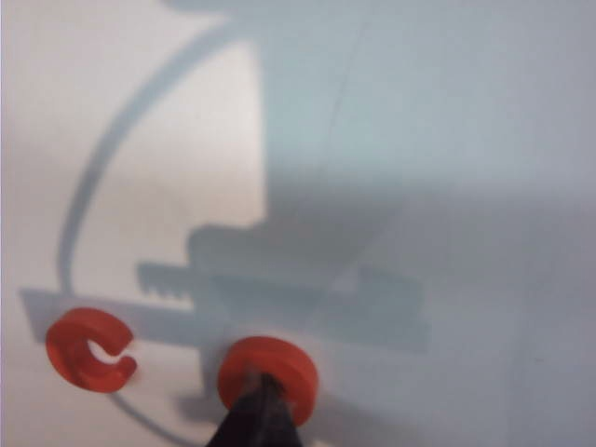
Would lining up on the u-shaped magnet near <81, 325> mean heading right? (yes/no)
no
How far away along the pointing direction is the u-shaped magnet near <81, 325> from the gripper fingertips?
0.7 centimeters
